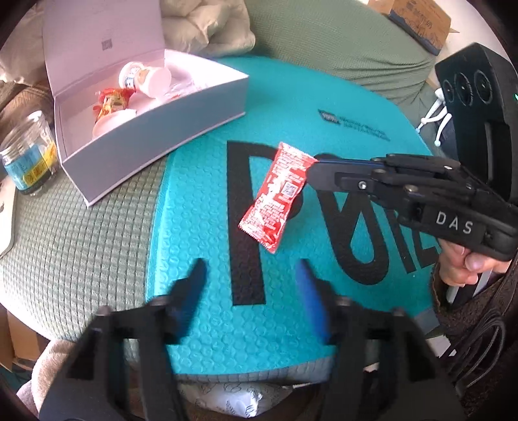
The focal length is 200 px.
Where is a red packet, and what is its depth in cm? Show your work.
Position in the image: (275, 194)
Edges: (256, 239), (300, 151)
Size in the image = sqrt((300 - 256)^2 + (239 - 151)^2) = 98 px
Physical size ≈ 7.1 cm
Depth = focal length * physical size / size in the image = 200 * 7.1 / 98 = 14.5 cm
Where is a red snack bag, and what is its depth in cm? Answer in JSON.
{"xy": [112, 104], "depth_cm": 18.7}
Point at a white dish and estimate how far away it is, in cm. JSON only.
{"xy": [112, 121], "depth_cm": 17.5}
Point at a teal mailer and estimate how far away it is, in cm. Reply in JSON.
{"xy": [201, 233], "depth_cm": 15.4}
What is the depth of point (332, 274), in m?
0.158
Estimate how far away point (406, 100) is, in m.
0.532
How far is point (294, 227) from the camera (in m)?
0.176
